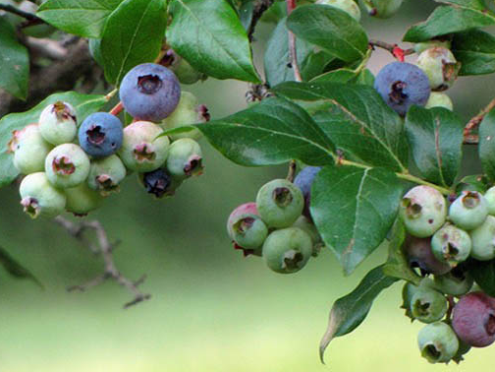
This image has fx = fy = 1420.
**Give your best guess for how wide the unripe green blueberry at (143, 147) is.**
0.012 meters

**What's the ripe blue blueberry at (149, 92)'s width?**
0.015 meters

**What distance separates the cluster of blueberries at (109, 146) from the camera?**
0.334 meters

**So how long's the cluster of blueberries at (109, 146)?**
0.048 meters

**What does the pale green berry at (28, 149) measure across?**
0.011 meters

